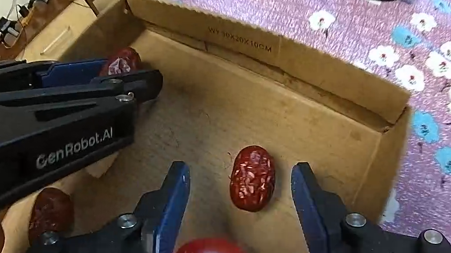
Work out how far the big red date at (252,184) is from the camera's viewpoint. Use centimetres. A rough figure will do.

12 centimetres

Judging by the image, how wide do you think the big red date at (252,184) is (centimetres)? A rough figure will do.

2 centimetres

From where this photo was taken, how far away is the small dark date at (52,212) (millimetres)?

116 millimetres

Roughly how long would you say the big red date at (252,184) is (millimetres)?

31 millimetres

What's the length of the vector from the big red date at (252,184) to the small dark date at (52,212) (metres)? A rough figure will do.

0.11 metres

